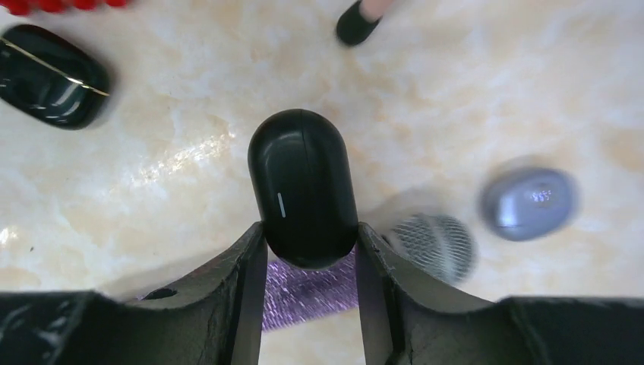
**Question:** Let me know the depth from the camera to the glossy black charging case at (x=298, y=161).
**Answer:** 12.2 centimeters

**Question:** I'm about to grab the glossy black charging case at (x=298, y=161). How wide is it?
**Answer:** 3.7 centimeters

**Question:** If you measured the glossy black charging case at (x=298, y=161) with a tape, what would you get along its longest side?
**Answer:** 6.5 centimeters

